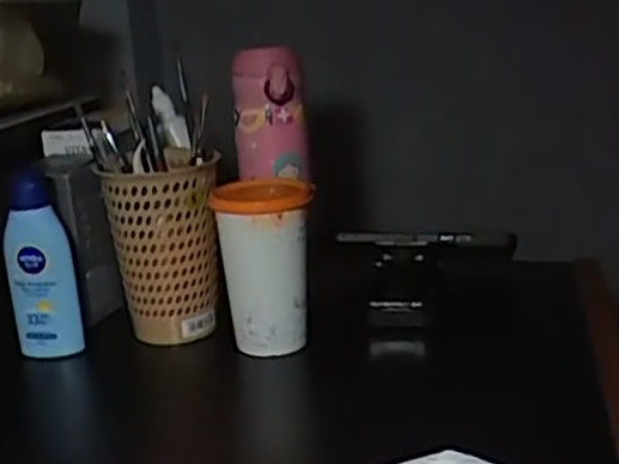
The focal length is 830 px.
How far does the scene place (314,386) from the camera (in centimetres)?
69.6

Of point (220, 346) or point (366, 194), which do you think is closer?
point (220, 346)

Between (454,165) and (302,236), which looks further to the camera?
(454,165)

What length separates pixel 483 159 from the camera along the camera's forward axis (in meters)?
1.19

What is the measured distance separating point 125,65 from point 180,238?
524 mm

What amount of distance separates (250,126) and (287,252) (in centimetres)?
12.7

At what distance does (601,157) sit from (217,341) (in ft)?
2.22

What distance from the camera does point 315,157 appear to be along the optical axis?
1.28 meters

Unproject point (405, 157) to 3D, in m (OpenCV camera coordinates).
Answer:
(0.140, -0.110, 1.222)

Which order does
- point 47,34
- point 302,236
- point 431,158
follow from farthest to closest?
point 431,158 > point 47,34 > point 302,236

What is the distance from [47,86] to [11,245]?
197mm

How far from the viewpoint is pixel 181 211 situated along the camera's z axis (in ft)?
2.10

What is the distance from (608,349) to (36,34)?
1.882 ft

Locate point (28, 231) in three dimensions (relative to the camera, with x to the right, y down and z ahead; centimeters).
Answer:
(-21.4, 0.0, 63.4)

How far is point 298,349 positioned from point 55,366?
0.641ft

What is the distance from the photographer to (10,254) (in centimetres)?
64.4

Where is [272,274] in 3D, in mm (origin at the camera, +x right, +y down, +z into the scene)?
(-28, 32, 625)

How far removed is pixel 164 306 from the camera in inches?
26.13

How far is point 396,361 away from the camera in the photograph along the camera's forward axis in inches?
26.09

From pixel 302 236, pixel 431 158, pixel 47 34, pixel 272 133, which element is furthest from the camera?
pixel 431 158

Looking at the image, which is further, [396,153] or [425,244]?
[396,153]

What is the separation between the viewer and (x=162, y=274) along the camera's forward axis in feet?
2.14

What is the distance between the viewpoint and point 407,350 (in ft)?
2.15
